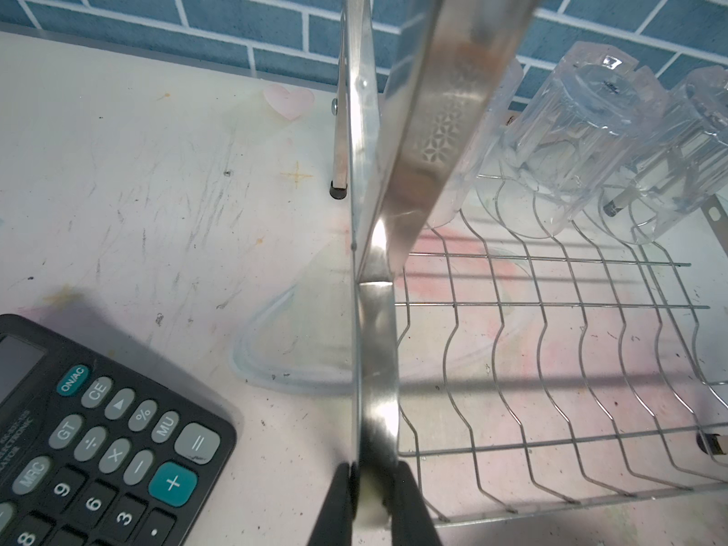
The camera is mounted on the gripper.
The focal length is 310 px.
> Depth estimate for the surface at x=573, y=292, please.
roughly 0.285 metres
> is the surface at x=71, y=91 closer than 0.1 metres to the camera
no
